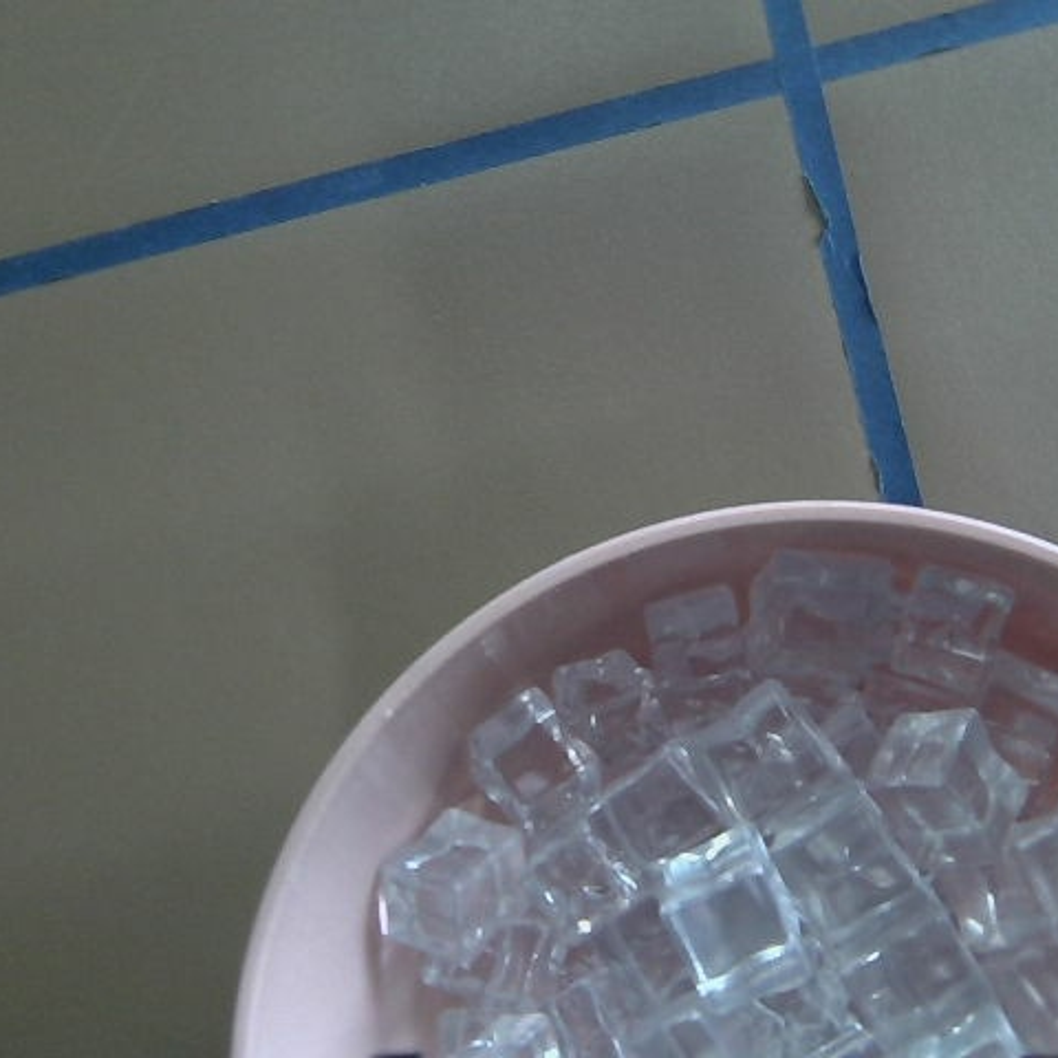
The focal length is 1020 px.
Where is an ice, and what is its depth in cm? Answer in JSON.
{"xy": [452, 882], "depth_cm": 20.8}
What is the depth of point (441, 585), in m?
0.277
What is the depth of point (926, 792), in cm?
20.1
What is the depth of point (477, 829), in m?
0.220
